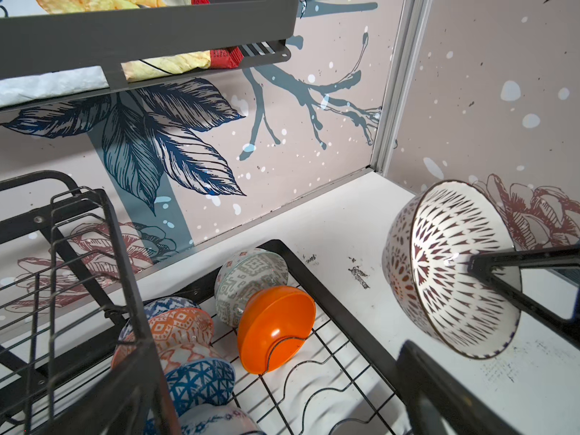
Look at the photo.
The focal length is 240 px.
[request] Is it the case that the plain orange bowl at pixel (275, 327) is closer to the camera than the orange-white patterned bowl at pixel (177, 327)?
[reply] nope
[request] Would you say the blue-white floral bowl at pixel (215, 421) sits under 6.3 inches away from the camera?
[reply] nope
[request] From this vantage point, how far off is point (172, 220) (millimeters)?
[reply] Looks like 479 millimeters.
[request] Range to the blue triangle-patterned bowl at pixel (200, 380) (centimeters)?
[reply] Approximately 23.9 centimeters.
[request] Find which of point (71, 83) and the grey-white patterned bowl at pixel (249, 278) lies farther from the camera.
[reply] The more distant is the grey-white patterned bowl at pixel (249, 278).
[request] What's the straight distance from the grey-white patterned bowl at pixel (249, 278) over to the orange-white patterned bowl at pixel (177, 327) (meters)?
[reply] It's about 0.103 meters.
